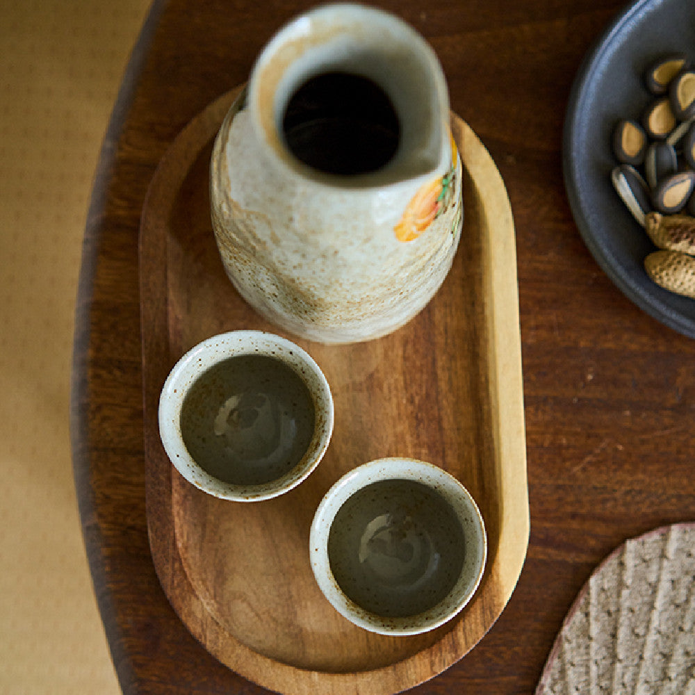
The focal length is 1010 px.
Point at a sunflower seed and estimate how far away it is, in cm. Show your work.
Pixel: (632, 190)
Edge pixels: (620, 165), (643, 225)
Size in the image = √((643 − 620)² + (225 − 165)²) = 64 px
Actual size ≈ 2.0 cm
Distance from the camera = focal length × actual size / size in the image = 1010 × 2.0 / 64 = 31.6 cm
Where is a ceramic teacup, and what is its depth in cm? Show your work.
Pixel: (397, 545)
Edge pixels: (339, 480), (457, 612)
Size in the image = √((457 − 339)² + (612 − 480)²) = 177 px
Actual size ≈ 5.3 cm
Distance from the camera = focal length × actual size / size in the image = 1010 × 5.3 / 177 = 30.2 cm
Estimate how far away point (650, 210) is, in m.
0.321
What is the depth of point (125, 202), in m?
0.323
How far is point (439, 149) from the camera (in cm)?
23.0
